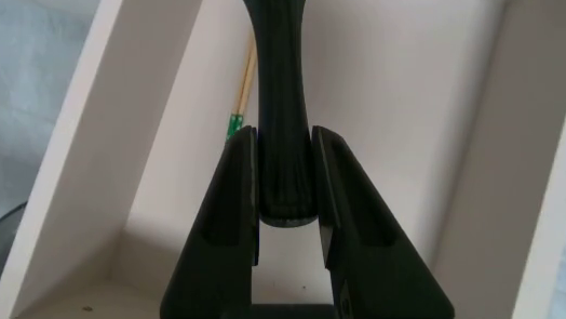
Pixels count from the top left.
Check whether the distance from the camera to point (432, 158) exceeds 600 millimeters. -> no
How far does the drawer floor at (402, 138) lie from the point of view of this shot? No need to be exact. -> roughly 401 millimeters
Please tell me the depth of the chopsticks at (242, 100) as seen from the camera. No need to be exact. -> roughly 395 millimeters
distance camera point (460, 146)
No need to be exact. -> roughly 394 millimeters
